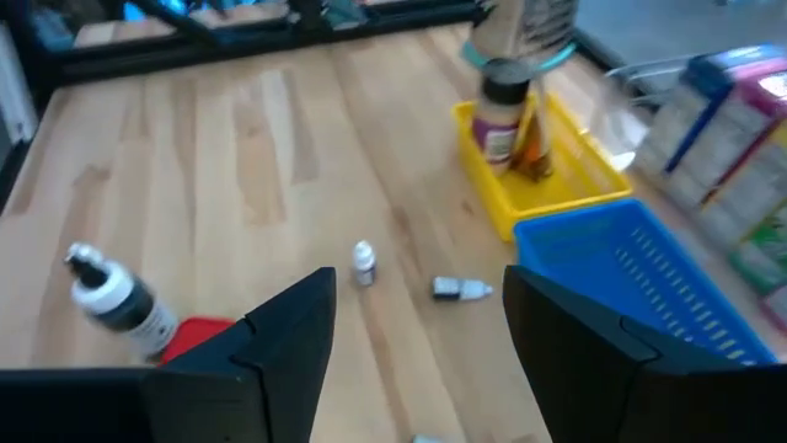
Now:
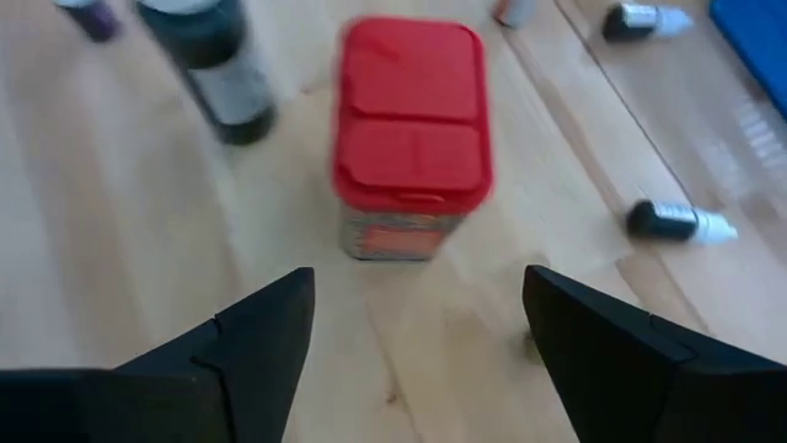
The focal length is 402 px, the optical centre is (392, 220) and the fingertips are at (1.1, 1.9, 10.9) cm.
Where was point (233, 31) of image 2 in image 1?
[143, 305]
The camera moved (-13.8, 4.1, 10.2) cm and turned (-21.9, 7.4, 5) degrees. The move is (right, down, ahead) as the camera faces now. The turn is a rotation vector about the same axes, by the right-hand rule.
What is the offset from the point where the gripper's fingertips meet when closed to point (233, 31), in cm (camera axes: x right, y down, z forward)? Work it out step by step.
Same point in image 1: (143, 305)
Lens distortion: small
With the camera's turn undone = (143, 305) rotated by (21.9, -7.4, -5) degrees = (72, 176)
Shift in x = 72 - 233 = -161 px
Pixels from centre = 72 - 392 = -320 px
Depth = (focal length · move right - pixels from centre · move ahead) / shift = (402 · (-13.8) - (-320) · 10.2) / (-161) = (-5547.6 - (-3264)) / (-161) = -2283.6 / (-161) = 14.2 cm
Right of the camera = (x - centre x) · depth / focal length = (233 - 392) · 14.2 / 402 = -5.6 cm
Down from the camera = (y - centre y) · depth / focal length = (31 - 220) · 14.2 / 402 = -6.7 cm
Offset = (right, down, depth) - fingertips = (-5.6, -6.7, 14.2) - (1.1, 1.9, 10.9) = (-6.7, -8.6, 3.3) cm
Between the fingers? no
